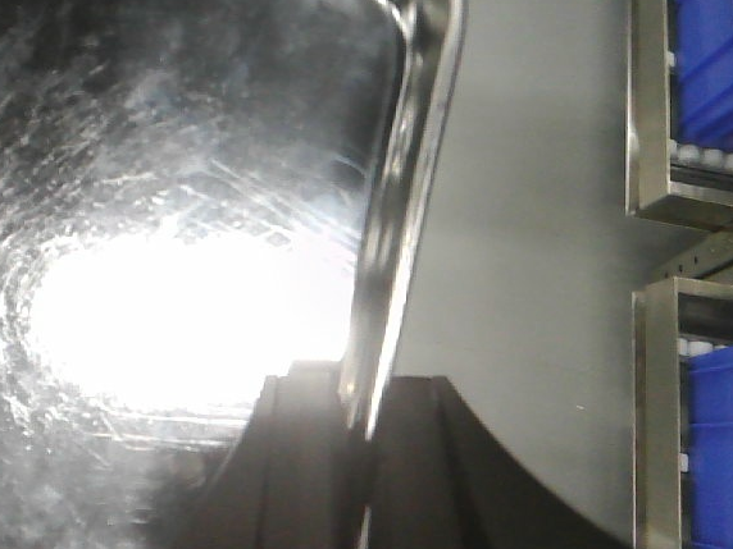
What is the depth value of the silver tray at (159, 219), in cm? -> 18.8
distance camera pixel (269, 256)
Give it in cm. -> 18.9
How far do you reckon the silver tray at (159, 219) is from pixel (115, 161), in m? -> 0.022
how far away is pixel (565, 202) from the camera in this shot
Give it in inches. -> 47.1
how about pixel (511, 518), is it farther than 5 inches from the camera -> no
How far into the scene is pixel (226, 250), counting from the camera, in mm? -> 189
